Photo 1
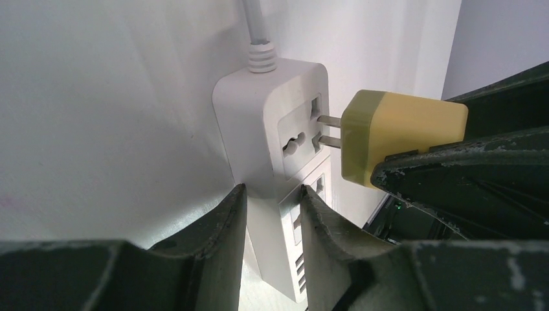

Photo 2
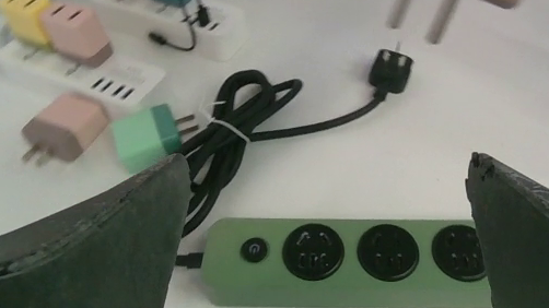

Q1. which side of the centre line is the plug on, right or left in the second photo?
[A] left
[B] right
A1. [B] right

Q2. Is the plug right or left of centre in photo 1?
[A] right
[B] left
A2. [A] right

